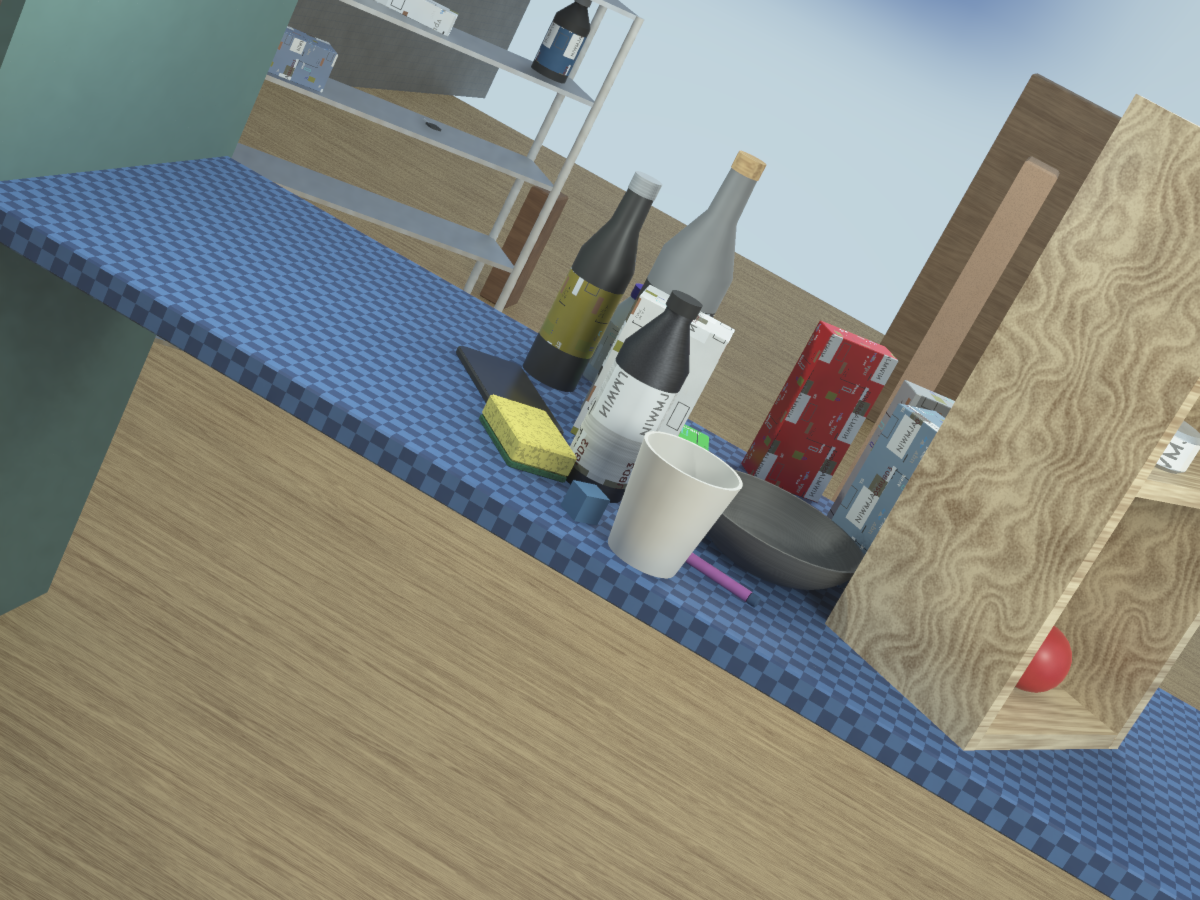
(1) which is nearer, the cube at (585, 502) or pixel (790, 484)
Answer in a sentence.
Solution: The cube at (585, 502) is the nearer one.
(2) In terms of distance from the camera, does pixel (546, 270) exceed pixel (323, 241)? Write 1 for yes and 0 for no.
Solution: 1
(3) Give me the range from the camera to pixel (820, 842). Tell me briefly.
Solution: 2.62 meters.
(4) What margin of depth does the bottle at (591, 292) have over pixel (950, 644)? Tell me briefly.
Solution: 0.30 meters more distance.
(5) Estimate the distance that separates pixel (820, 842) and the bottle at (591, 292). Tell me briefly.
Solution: Just about 1.13 meters.
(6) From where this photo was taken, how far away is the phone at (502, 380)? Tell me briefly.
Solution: Depth: 1.76 meters.
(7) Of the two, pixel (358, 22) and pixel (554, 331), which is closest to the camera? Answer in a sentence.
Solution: The nearer one is pixel (554, 331).
